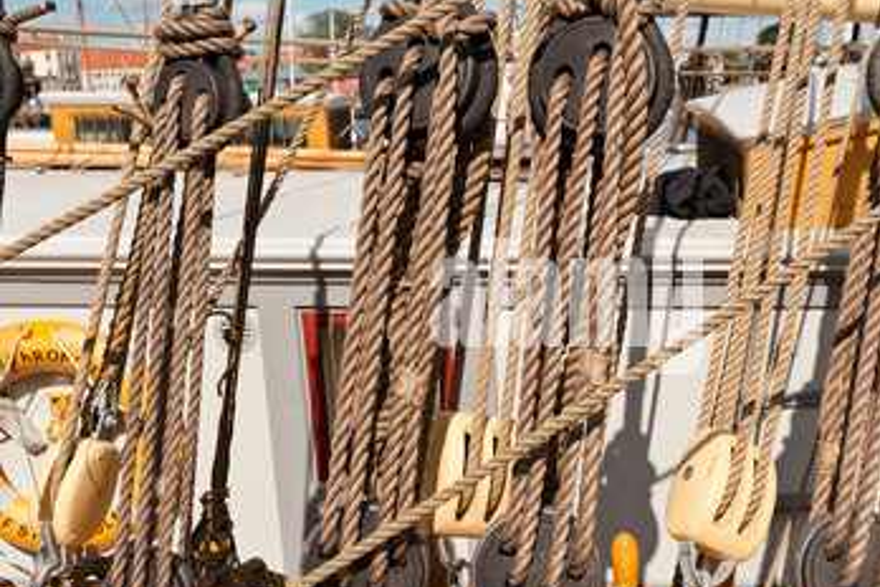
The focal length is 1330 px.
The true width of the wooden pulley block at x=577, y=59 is 0.19 m.
